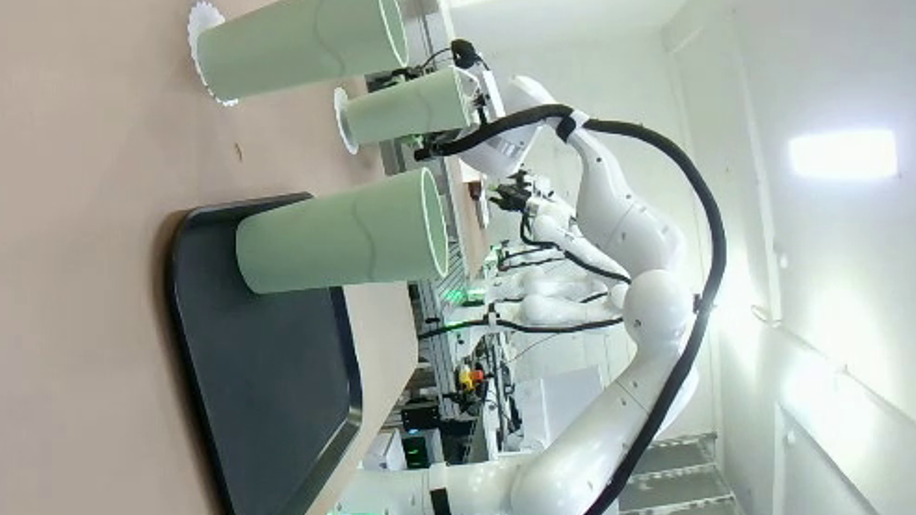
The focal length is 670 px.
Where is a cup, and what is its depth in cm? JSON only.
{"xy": [383, 229], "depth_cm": 48.2}
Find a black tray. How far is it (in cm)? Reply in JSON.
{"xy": [272, 367], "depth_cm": 56.9}
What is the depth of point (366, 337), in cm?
87.2
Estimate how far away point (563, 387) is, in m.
2.67
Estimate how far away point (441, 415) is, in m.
2.52
